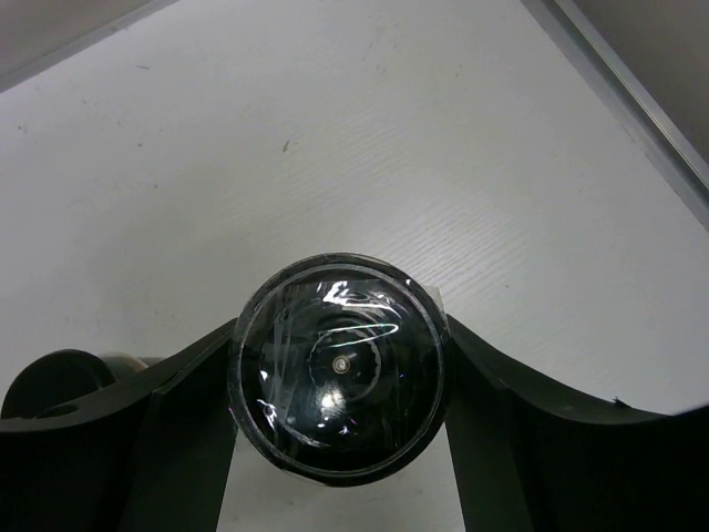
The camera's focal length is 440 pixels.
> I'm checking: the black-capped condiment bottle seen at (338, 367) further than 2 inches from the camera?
yes
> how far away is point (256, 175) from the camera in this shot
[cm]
27.3 centimetres
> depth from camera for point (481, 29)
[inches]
11.4 inches
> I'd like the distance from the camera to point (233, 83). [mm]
287 millimetres
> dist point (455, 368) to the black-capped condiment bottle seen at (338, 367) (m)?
0.031 metres
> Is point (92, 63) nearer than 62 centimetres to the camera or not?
yes
